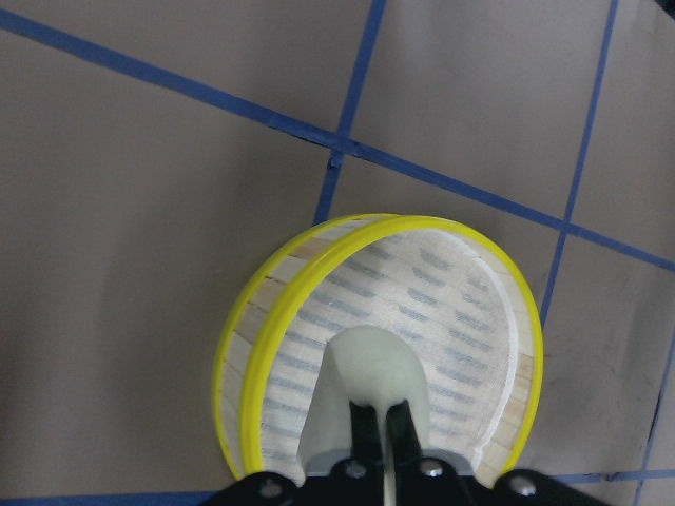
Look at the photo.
Is the spot at pixel (572, 303) in excess of 20 cm from the lens?
Answer: Yes.
In this picture, how far from the camera is the spot at pixel (246, 441), in centimetres? Just the number.
Answer: 25.0
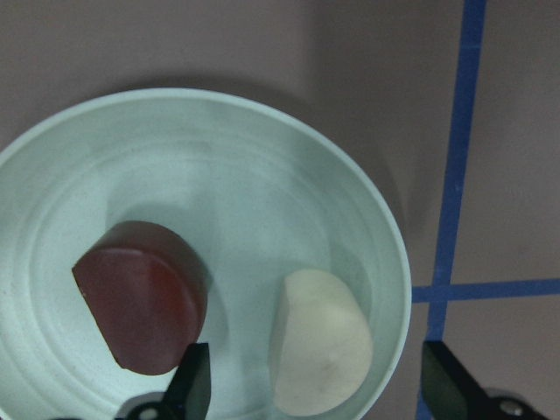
Is the spot at pixel (516, 28) in excess of 7 cm from the lens?
Answer: Yes.
In this picture, how far from the camera is the spot at pixel (372, 258), in centimetres? Just the number.
Answer: 19.0
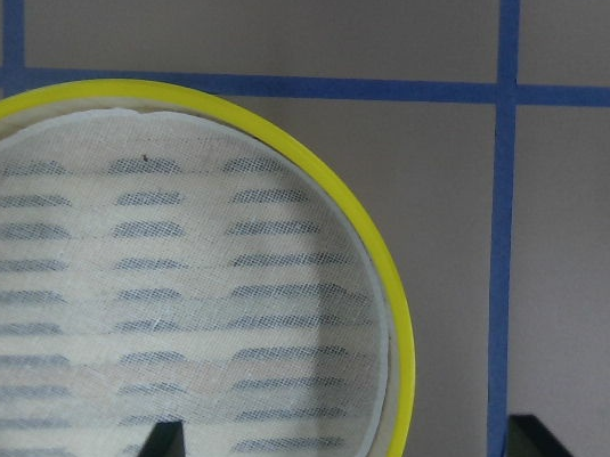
Is the spot at pixel (219, 113) in excess of 10 cm from the lens?
Answer: Yes.
In this picture, how far from the camera is the spot at pixel (343, 315), in centimetres? Just the number.
Answer: 24.2
